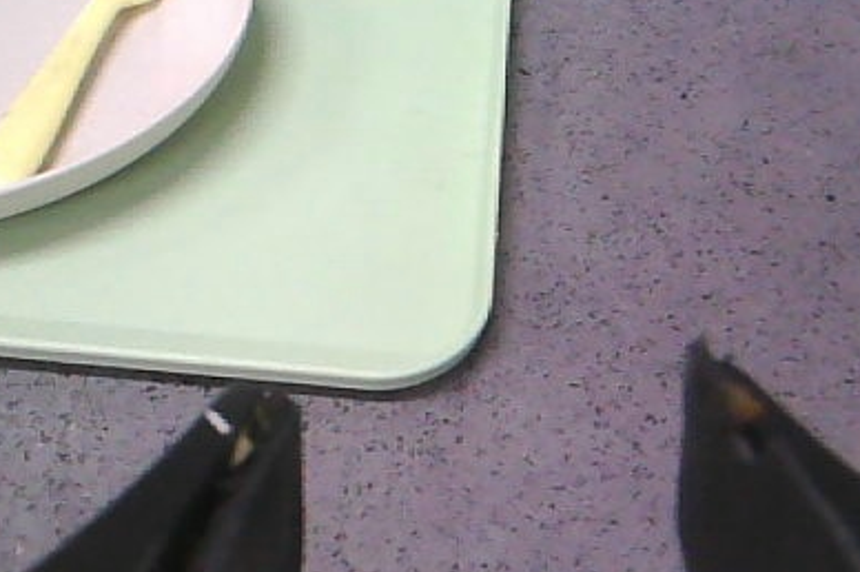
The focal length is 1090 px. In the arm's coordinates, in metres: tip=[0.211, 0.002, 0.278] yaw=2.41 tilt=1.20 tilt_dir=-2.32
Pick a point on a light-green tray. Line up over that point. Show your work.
Light-green tray: at (304, 238)
Spot straight below the gripper: below the picture
Offset right in the picture ≈ -0.051 m
Offset up in the picture ≈ 0.187 m
Picture right, in the arm's axes = (cos(yaw), sin(yaw)) = (cos(2.41), sin(2.41)) = (-0.744, 0.668)
Picture up, in the arm's axes = (-sin(yaw), cos(yaw)) = (-0.668, -0.744)
Move = offset right · picture right + offset up · picture up = -0.051 · (-0.744, 0.668) + 0.187 · (-0.668, -0.744) = (-0.087, -0.173) m
Goal = tip + move = (0.211, 0.002) + (-0.087, -0.173) = (0.124, -0.171) m
Distance to move = √((-0.087)² + (-0.173)²) = 0.194 m
Lined up before the move (within 0.02 m)? 0.194 ≥ 0.02, so no
